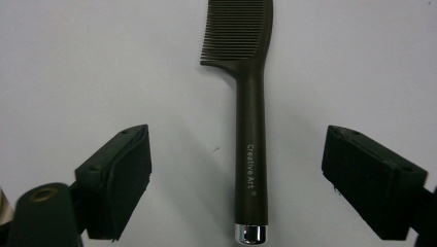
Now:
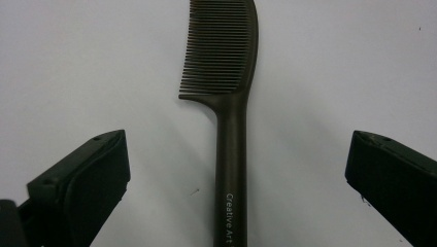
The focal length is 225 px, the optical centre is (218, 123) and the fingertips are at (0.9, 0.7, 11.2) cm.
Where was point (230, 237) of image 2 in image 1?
[251, 183]
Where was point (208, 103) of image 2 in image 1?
[228, 68]
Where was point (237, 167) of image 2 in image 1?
[256, 121]
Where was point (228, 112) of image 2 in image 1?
[246, 74]
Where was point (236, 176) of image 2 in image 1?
[256, 129]
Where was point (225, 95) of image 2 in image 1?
[243, 60]
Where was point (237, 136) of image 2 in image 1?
[256, 95]
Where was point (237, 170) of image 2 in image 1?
[256, 124]
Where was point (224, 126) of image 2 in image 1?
[244, 86]
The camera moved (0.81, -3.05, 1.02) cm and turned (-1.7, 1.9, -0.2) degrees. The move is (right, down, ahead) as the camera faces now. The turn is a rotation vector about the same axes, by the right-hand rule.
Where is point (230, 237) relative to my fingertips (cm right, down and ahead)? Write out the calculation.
Same point in image 1: (251, 183)
Lens distortion: small
Without the rotation = (251, 183) rotated by (1.7, -1.9, 0.2) degrees = (243, 176)
Disparity in y = 176 − 237 = -61 px
Pixels from centre = 176 − 123 = 53 px
Depth = (focal length × move down − pixels from centre × move ahead) ÷ disparity = (225 × (-3.05) − 53 × 1.02) ÷ (-61) = (-686.25 − 54.06) ÷ (-61) = -740.31 ÷ (-61) = 12.1 cm
Right of the camera = (x − centre x) × depth ÷ focal length = (230 − 218) × 12.1 ÷ 225 = 0.6 cm
Down from the camera = (y − centre y) × depth ÷ focal length = (237 − 123) × 12.1 ÷ 225 = 6.1 cm
From the fingertips = (right, down, depth) − fingertips = (0.6, 6.1, 12.1) − (0.9, 0.7, 11.2) = (-0.3, 5.4, 0.9) cm
If I closed now, would that point be between the fingertips? no
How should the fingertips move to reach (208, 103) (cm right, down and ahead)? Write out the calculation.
Same point in image 1: (228, 68)
Lens distortion: small
Without the rotation = (228, 68) rotated by (1.7, -1.9, 0.2) degrees = (221, 61)
Disparity in y = 61 − 103 = -42 px
Pixels from centre = 61 − 123 = -62 px
Depth = (focal length × move down − pixels from centre × move ahead) ÷ disparity = (225 × (-3.05) − (-62) × 1.02) ÷ (-42) = (-686.25 − (-63.24)) ÷ (-42) = -623.01 ÷ (-42) = 14.8 cm
Right of the camera = (x − centre x) × depth ÷ focal length = (208 − 218) × 14.8 ÷ 225 = -0.7 cm
Down from the camera = (y − centre y) × depth ÷ focal length = (103 − 123) × 14.8 ÷ 225 = -1.3 cm
From the fingertips = (right, down, depth) − fingertips = (-0.7, -1.3, 14.8) − (0.9, 0.7, 11.2) = (-1.6, -2.0, 3.6) cm
If I closed now, would that point be between the fingertips? no
